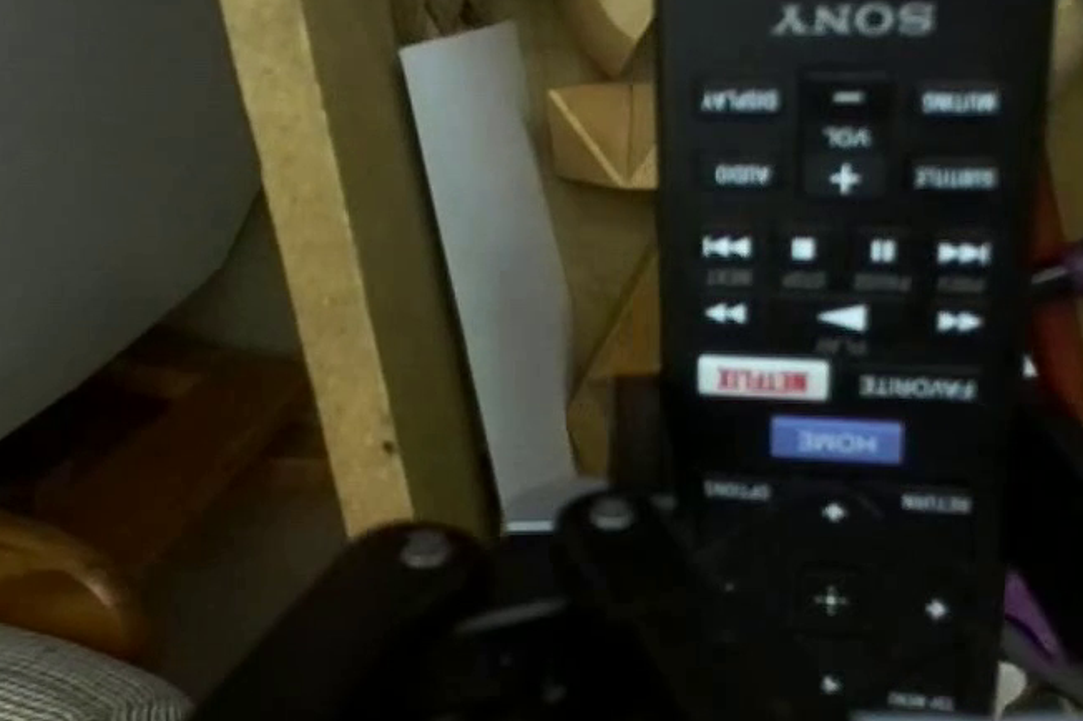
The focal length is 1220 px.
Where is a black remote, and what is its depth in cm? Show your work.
Location: (852, 4)
Endpoints: (661, 299), (1025, 299)
Size in the image = 1025 - 661 = 364 px
Real size ≈ 4.3 cm
Distance = focal length * real size / size in the image = 1220 * 4.3 / 364 = 14.4 cm
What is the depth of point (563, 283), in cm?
27.7
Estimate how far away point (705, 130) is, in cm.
14.2
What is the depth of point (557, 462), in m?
0.259
